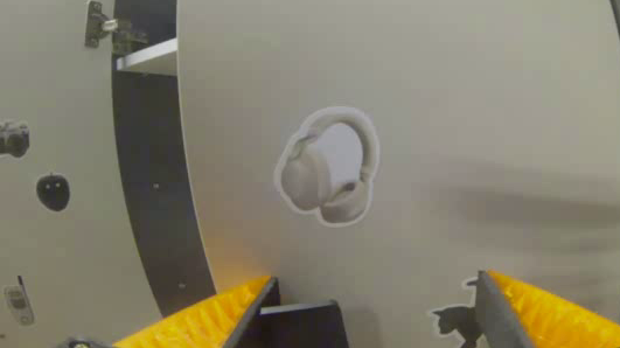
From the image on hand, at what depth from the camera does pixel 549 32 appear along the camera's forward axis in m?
0.135

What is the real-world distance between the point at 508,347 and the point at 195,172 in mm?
146

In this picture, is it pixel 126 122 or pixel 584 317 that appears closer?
pixel 584 317

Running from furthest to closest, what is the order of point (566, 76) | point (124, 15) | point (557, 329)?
point (124, 15)
point (566, 76)
point (557, 329)

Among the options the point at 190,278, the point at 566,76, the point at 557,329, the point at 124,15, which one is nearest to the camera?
the point at 557,329

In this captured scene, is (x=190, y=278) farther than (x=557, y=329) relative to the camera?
Yes

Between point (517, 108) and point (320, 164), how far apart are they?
0.297 ft

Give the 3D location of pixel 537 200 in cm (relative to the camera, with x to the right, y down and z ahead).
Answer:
(10.1, 1.7, 14.7)

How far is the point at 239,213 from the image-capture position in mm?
163

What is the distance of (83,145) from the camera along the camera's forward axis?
0.358m

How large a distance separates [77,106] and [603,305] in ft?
1.595

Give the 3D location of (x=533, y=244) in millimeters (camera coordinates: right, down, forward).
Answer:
(101, 41, 150)

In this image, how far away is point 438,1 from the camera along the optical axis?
0.140 meters

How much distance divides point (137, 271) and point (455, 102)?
1.386 ft

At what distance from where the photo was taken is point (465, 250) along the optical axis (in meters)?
0.155

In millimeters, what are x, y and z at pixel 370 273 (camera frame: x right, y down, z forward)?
(25, 51, 161)

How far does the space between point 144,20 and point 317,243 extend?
0.434 metres

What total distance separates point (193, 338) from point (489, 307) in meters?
0.111

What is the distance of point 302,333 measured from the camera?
14.9cm

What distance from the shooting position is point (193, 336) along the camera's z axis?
0.111 metres

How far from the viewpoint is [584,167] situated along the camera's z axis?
0.142 meters

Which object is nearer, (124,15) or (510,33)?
(510,33)

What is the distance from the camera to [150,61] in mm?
396
